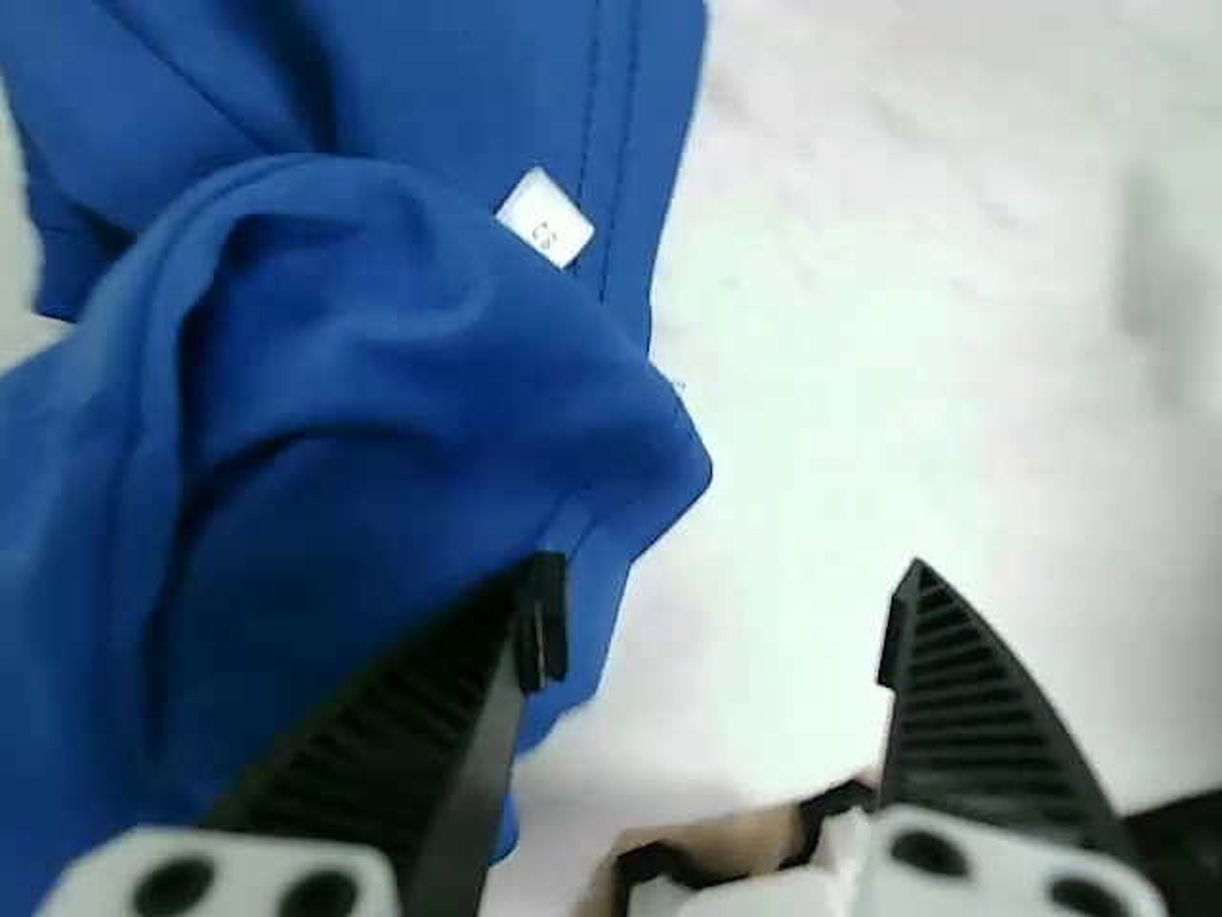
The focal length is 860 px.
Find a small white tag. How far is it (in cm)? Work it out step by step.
Pixel: (545, 214)
Edge pixels: (514, 190), (582, 248)
Size in the image = √((582 − 514)² + (248 − 190)²) = 89 px
Real size ≈ 1.7 cm
Distance = focal length × real size / size in the image = 860 × 1.7 / 89 = 16.4 cm
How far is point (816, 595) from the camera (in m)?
0.204
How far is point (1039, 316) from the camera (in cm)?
18.0
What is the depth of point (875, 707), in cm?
21.7
